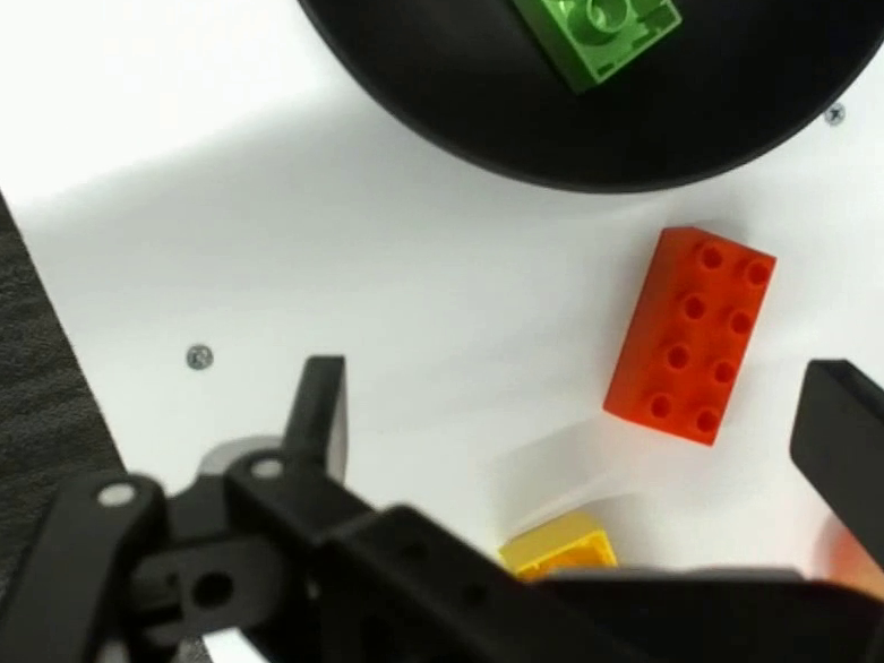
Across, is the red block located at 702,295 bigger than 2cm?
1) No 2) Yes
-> 2) Yes
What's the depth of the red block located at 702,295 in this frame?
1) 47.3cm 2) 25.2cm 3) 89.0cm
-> 2) 25.2cm
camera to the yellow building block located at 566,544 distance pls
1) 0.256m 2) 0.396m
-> 1) 0.256m
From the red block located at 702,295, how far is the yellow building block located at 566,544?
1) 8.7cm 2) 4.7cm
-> 1) 8.7cm
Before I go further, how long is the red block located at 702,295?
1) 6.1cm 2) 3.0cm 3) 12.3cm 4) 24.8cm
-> 1) 6.1cm
